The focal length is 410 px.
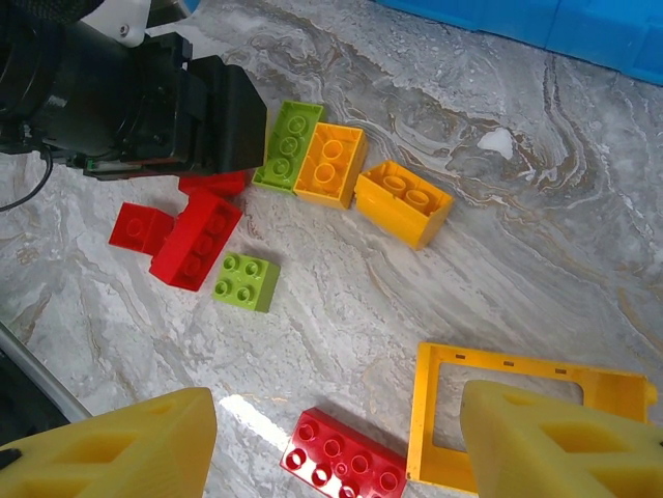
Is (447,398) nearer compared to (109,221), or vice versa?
(447,398)

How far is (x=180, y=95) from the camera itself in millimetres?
185

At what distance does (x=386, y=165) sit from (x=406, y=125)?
4.2cm

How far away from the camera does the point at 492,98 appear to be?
253 millimetres

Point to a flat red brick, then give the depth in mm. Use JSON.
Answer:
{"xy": [347, 462], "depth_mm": 209}

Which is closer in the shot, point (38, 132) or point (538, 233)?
point (38, 132)

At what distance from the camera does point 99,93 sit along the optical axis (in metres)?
0.171

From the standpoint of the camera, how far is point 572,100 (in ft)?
0.785

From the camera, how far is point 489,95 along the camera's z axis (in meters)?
0.254

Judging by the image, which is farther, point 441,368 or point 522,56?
point 522,56

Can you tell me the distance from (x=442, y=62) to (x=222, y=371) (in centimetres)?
25.0

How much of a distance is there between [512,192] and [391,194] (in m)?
0.076

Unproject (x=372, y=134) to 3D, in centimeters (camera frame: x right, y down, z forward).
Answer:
(2.6, -7.7, 27.1)

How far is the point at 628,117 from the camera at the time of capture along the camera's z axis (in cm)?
22.8

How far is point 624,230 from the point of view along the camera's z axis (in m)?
0.215

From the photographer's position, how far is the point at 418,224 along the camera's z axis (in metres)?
0.213

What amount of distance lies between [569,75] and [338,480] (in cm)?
26.8

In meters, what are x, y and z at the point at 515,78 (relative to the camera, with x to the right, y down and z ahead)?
(0.115, -0.107, 0.252)
